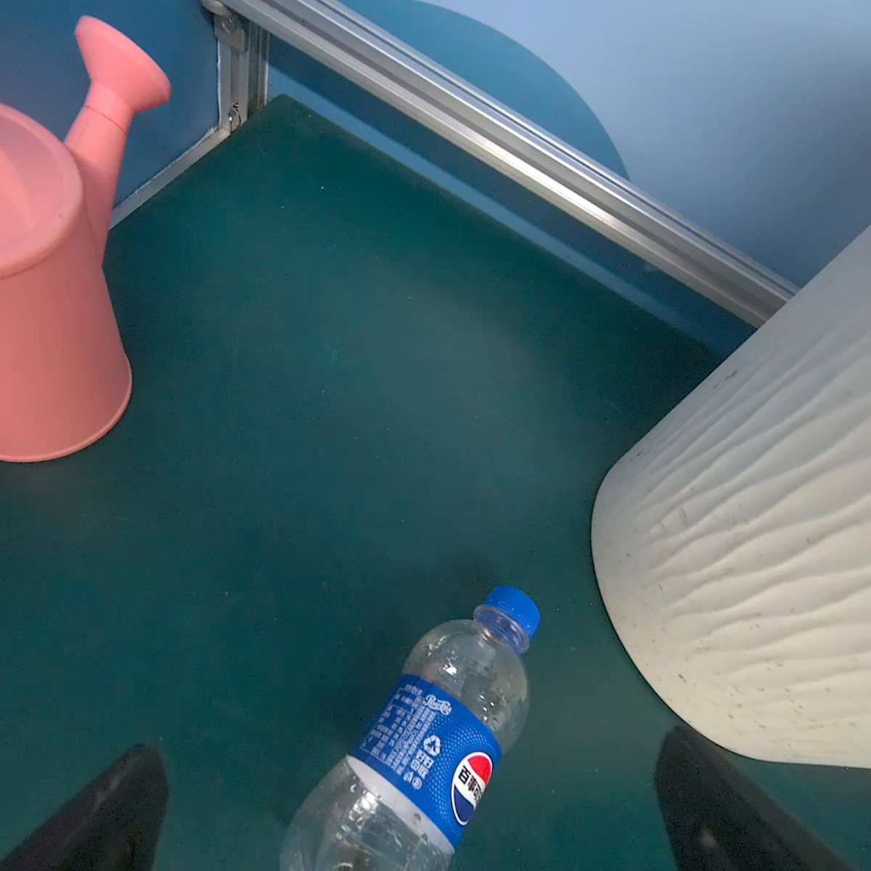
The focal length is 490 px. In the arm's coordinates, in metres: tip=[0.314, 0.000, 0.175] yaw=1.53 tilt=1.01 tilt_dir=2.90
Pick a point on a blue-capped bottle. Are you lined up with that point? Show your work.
Blue-capped bottle: pixel (440, 739)
Going straight down, the gripper lands at: (288, 774)
Offset right in the image ≈ 0.053 m
Offset up in the image ≈ 0.011 m
Image right, in the arm's axes = (cos(yaw), sin(yaw)) = (cos(1.53), sin(1.53)) = (0.041, 0.999)
Image up, in the arm's axes = (-sin(yaw), cos(yaw)) = (-0.999, 0.041)
Move = offset right · image right + offset up · image up = 0.053 · (0.041, 0.999) + 0.011 · (-0.999, 0.041) = (-0.009, 0.053) m
Target = tip + move = (0.314, 0.000) + (-0.009, 0.053) = (0.305, 0.053) m
Distance to move = √((-0.009)² + 0.053²) = 0.054 m
Lined up (within 0.02 m)? 0.054 ≥ 0.02, so no
